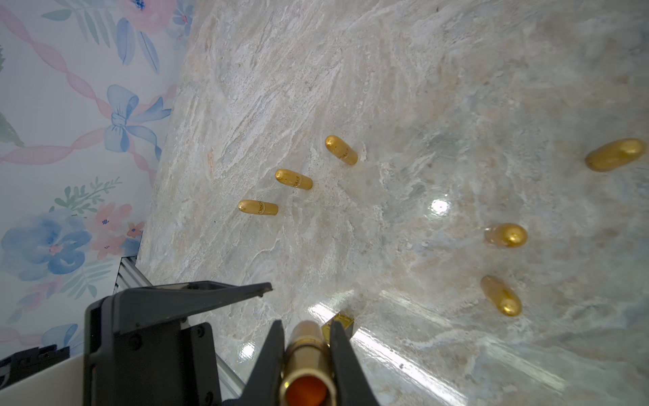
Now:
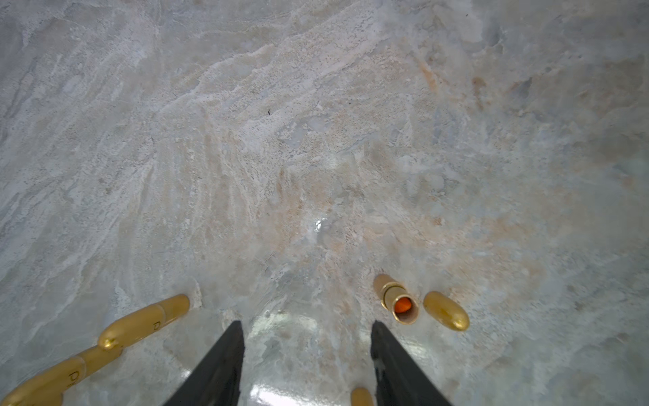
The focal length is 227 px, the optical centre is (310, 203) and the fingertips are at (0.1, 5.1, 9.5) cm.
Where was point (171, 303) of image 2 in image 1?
[344, 157]
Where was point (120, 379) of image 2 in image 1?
[309, 201]
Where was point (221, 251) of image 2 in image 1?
[384, 122]
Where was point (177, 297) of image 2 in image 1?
[349, 154]
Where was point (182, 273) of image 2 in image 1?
[354, 138]
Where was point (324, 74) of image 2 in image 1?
out of view
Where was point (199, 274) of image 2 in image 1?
[366, 138]
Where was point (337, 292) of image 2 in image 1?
[485, 150]
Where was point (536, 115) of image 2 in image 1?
out of view
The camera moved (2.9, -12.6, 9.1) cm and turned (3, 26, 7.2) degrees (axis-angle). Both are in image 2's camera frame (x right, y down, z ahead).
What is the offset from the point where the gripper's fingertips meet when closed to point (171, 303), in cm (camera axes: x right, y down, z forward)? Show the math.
Match in image 1: (344, 157)
Lens distortion: small, but non-square pixels can throw off triangulation
Estimated depth ≈ 19.3 cm
Right of the camera ≈ -11.8 cm
Down from the camera ≈ 7.9 cm
From the fingertips = (right, down, depth) - fingertips = (-11.8, 7.9, 19.3) - (0.1, 5.1, 9.5) = (-11.9, 2.8, 9.8) cm
Between the fingers? no
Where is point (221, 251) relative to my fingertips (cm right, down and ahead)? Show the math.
Match in image 1: (384, 122)
Lens distortion: small, but non-square pixels can throw off triangulation
Estimated depth ≈ 21.3 cm
Right of the camera ≈ -8.3 cm
Down from the camera ≈ 4.2 cm
From the fingertips = (right, down, depth) - fingertips = (-8.3, 4.2, 21.3) - (0.1, 5.1, 9.5) = (-8.4, -0.9, 11.8) cm
Between the fingers? no
